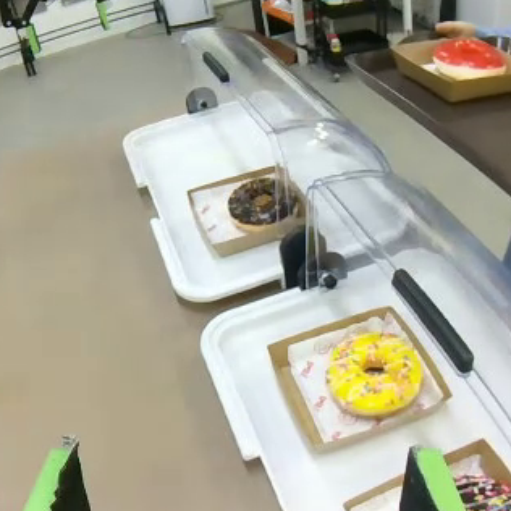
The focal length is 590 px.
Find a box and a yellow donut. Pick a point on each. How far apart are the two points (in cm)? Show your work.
Box: at (277, 351), depth ≈ 59.5 cm
Yellow donut: at (374, 377), depth ≈ 54.3 cm
Offset across the image ≈ 9.1 cm
Depth offset = 59.5 - 54.3 = 5.2 cm
Total distance = √(offset across the image² + depth offset²) = √(9.1² + 5.2²) = 10.5 cm
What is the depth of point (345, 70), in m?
2.985
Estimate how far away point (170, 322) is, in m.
0.688
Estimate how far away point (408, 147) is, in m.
2.365
